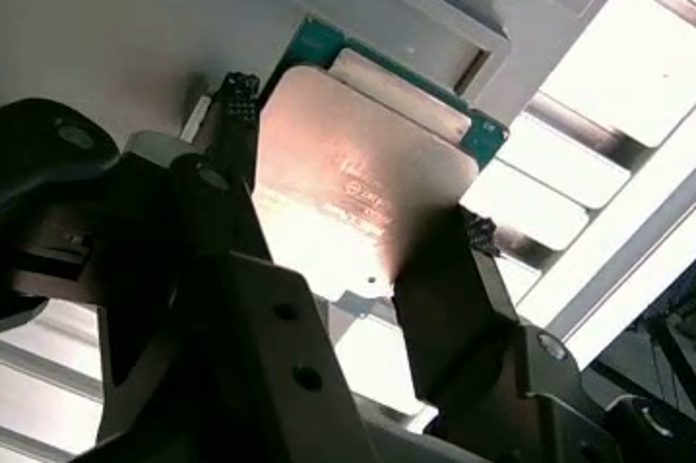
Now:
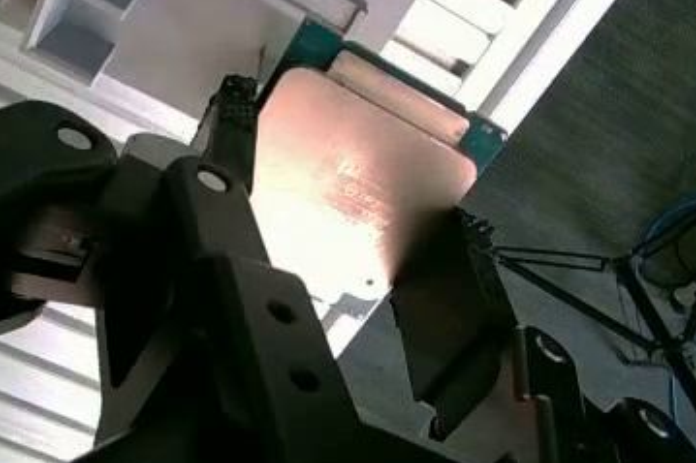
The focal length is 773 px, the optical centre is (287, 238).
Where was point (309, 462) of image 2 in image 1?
on the gripper
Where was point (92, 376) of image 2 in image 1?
out of view
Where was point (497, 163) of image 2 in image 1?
hidden
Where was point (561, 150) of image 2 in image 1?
hidden
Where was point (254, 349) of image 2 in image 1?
on the gripper
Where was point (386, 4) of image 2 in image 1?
hidden
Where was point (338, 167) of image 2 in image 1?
moved
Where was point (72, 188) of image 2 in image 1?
on the gripper
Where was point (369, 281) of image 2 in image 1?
moved
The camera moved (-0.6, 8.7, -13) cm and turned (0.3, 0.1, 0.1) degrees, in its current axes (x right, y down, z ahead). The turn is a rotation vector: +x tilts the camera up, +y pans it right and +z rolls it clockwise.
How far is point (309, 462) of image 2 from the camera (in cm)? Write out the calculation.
Same point in image 1: it moves with the camera, so can't triangulate
Depth by eye ≈ 6.9 cm
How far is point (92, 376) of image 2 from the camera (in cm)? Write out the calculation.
Same point in image 1: out of view, so can't triangulate
Depth by eye ≈ 47.9 cm
